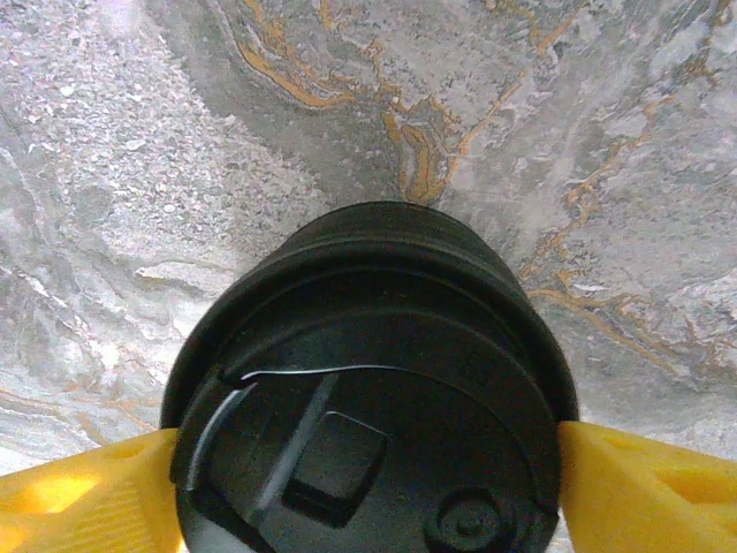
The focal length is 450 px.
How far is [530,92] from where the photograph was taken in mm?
128

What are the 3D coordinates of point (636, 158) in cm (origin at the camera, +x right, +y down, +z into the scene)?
(8.0, -3.5, 13.3)

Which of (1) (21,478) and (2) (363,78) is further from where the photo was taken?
(2) (363,78)

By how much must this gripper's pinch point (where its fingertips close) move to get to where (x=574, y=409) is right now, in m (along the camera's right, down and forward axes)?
(0.042, -0.007, 0.001)

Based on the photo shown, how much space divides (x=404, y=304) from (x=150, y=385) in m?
0.120

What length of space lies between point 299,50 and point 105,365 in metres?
0.122

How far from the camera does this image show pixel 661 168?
0.134 meters

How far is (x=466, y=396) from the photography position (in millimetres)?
76

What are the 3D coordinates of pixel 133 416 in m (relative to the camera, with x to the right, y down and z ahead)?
(-0.085, 0.050, 0.160)

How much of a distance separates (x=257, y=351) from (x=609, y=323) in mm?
123

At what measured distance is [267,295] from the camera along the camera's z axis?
0.088 m

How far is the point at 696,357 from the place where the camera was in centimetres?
15.2

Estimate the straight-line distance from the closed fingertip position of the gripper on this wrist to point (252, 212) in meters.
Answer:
0.080

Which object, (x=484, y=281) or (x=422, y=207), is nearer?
(x=484, y=281)

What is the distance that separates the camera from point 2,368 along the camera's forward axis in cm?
15.4

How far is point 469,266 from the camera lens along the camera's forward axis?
0.086 m

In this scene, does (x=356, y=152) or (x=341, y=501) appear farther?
(x=356, y=152)

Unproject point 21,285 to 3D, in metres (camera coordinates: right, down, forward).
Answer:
(-0.114, 0.003, 0.146)

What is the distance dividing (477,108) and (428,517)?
106mm

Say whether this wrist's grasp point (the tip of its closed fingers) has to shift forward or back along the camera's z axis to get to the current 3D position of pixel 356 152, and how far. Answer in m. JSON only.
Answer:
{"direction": "forward", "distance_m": 0.040}

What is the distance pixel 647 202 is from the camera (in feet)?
0.449

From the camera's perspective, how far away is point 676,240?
0.140 meters

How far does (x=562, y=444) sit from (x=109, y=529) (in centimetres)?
7.9

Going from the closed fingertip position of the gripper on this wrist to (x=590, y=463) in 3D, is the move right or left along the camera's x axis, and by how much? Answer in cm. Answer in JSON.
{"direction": "right", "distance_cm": 3.7}

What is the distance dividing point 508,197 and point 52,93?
13.7 cm
